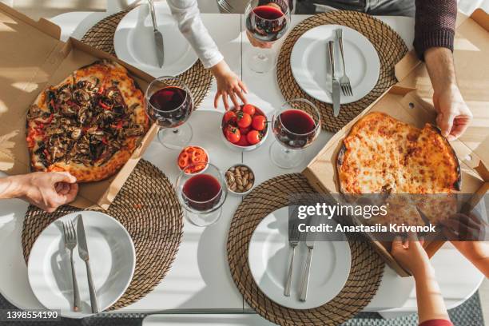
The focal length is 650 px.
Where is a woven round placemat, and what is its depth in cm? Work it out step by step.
Pixel: (141, 224)
Edge pixels: (23, 228), (181, 227)
Size in pixels = sqrt((181 - 23)^2 + (228 - 227)^2) = 158 px
True size ≈ 36.3 cm
Depth = focal length * true size / size in pixels = 650 * 36.3 / 158 = 149.3 cm
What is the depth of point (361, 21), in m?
1.69
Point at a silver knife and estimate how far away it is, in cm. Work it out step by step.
Pixel: (87, 263)
Edge pixels: (78, 214), (96, 312)
Size in pixels = sqrt((96 - 78)^2 + (312 - 214)^2) = 100 px
True size ≈ 22.3 cm
Depth = focal length * true size / size in pixels = 650 * 22.3 / 100 = 144.9 cm
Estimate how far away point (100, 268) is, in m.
1.45
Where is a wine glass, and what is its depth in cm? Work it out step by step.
Pixel: (170, 110)
Edge pixels: (164, 76), (178, 149)
Size in pixels = sqrt((178 - 164)^2 + (149 - 76)^2) = 74 px
True size ≈ 17.0 cm
Depth = focal length * true size / size in pixels = 650 * 17.0 / 74 = 149.3 cm
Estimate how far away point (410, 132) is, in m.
1.57
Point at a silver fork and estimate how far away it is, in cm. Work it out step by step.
Pixel: (70, 247)
Edge pixels: (68, 222), (77, 311)
Size in pixels = sqrt((77 - 68)^2 + (311 - 222)^2) = 89 px
True size ≈ 19.9 cm
Depth = focal length * true size / size in pixels = 650 * 19.9 / 89 = 145.3 cm
